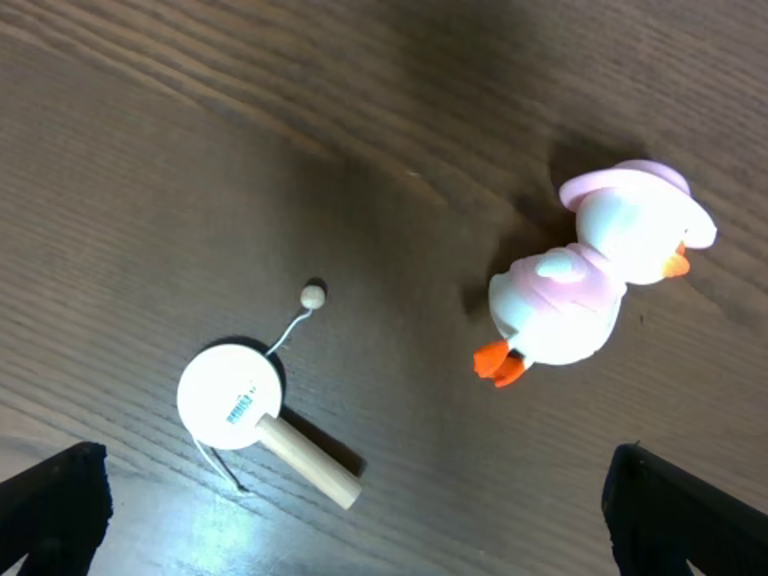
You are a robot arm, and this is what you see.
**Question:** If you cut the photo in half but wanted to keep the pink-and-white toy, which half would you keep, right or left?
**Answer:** right

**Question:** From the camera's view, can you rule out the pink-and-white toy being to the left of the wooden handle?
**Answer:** yes

